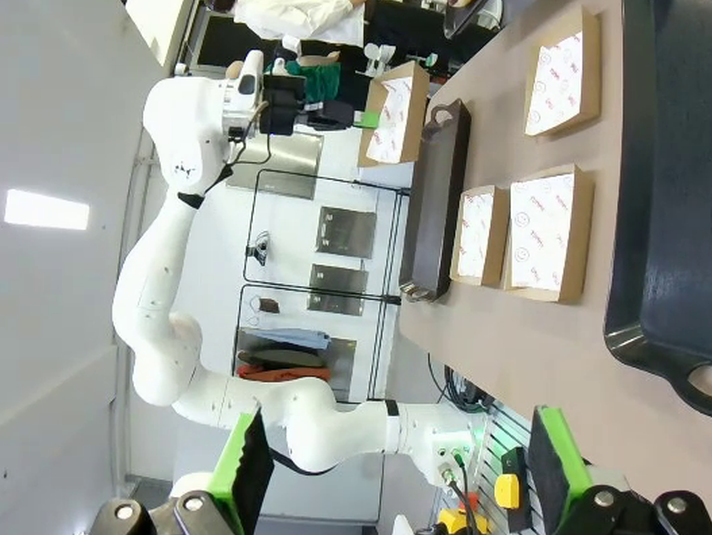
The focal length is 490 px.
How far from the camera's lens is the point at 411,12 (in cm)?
229.5

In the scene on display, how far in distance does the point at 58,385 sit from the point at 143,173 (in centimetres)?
201.1

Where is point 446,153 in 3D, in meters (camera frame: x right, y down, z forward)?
(0.179, -0.229, 0.956)

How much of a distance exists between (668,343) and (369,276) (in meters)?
4.03

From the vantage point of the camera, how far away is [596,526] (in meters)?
0.08

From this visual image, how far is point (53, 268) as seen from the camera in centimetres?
261.8

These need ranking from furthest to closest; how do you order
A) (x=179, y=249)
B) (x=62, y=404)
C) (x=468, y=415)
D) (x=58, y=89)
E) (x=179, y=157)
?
1. (x=62, y=404)
2. (x=58, y=89)
3. (x=468, y=415)
4. (x=179, y=249)
5. (x=179, y=157)

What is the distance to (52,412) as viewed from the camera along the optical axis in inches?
102.09

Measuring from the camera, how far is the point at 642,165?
1.231ft

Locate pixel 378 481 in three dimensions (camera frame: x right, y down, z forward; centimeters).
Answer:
(19.2, 195.4, 420.7)

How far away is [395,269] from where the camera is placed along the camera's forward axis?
4.39 m

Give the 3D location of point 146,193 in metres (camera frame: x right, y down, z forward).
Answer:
(-1.862, -0.658, 4.080)

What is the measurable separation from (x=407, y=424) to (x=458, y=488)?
17.0 cm

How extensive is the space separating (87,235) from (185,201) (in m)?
2.82

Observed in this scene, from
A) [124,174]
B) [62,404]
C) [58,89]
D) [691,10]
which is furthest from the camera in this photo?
[124,174]

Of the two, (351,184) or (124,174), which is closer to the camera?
(124,174)

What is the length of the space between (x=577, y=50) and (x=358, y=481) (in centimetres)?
430.4

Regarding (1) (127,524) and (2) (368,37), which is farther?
(2) (368,37)

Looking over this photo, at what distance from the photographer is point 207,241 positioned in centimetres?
416.4

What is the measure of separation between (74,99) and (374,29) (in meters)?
1.84

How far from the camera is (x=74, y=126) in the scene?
263.2 centimetres

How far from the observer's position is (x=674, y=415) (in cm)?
31.5

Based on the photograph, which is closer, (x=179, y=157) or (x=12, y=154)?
(x=179, y=157)
